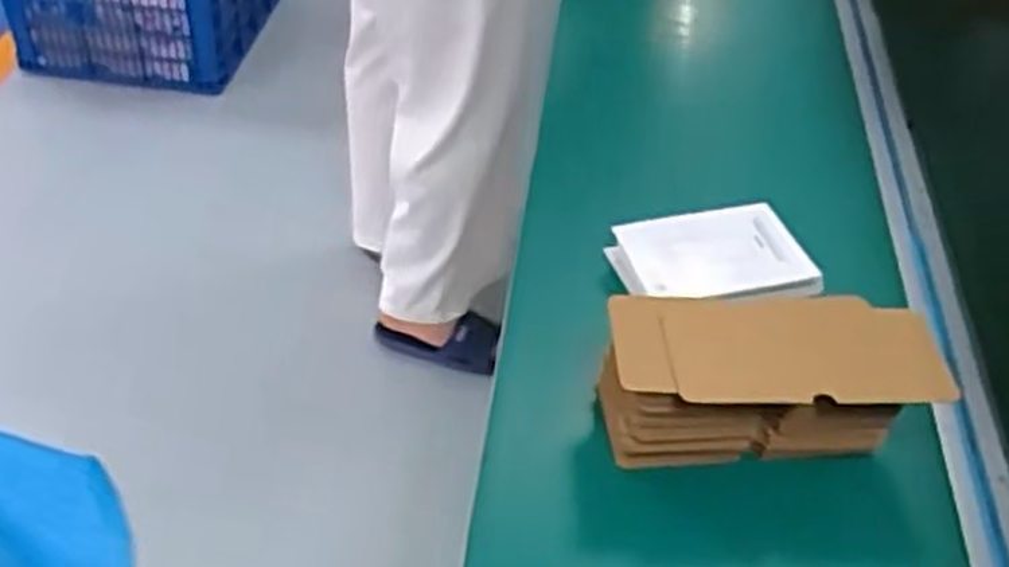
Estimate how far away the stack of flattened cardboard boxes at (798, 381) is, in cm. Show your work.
Edge pixels: (595, 388), (958, 388)
Real size ~ 23.5 cm
Apparent size = 958 - 595 = 363 px
Focal length ~ 1080 px
Distance = focal length * real size / apparent size = 1080 * 23.5 / 363 = 69.9 cm
